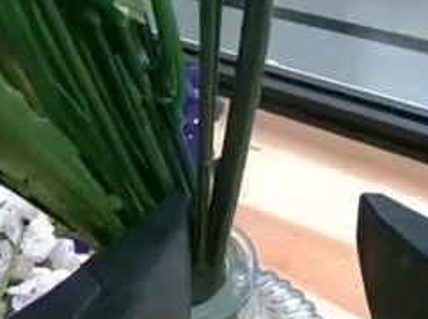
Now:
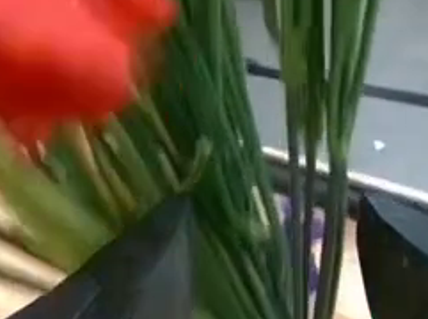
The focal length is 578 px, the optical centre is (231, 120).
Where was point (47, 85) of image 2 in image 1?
out of view
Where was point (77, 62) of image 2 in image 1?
out of view
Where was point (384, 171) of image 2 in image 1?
hidden
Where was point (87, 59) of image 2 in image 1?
out of view
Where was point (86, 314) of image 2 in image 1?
on the gripper
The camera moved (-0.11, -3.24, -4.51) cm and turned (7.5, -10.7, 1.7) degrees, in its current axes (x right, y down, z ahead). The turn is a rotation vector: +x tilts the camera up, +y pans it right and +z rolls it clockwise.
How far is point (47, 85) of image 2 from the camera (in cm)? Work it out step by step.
Same point in image 1: out of view, so can't triangulate
Depth ≈ 8.1 cm
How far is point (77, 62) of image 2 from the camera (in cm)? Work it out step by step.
Same point in image 1: out of view, so can't triangulate
Depth ≈ 8.1 cm
